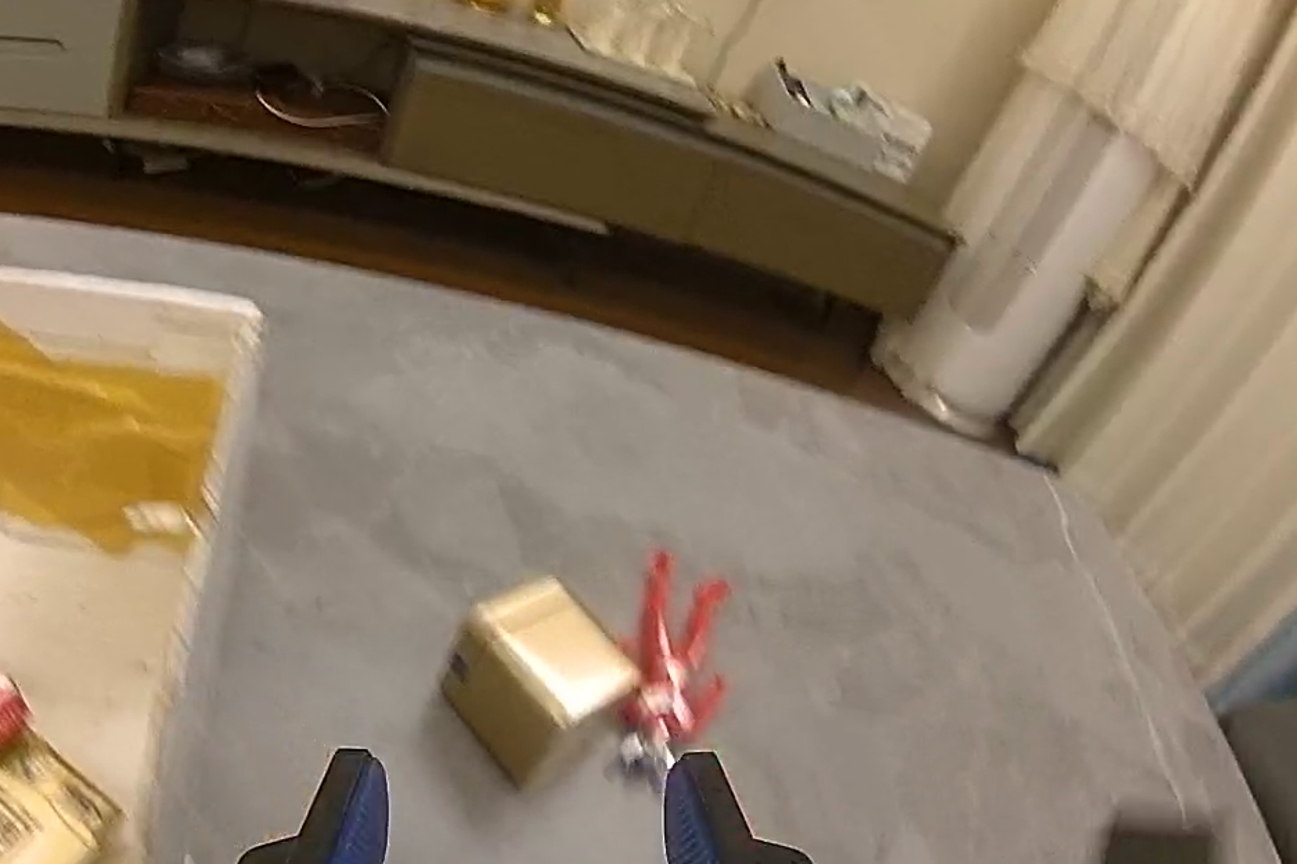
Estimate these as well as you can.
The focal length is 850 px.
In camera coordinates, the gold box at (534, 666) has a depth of 0.283 m.
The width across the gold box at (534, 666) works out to 0.059 m.
